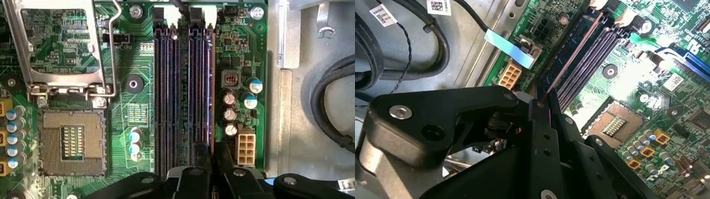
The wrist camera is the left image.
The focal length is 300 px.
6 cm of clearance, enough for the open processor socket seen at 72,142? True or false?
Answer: True
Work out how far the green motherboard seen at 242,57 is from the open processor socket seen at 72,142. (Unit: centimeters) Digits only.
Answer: 11.6
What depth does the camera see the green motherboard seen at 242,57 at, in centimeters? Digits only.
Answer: 17.7
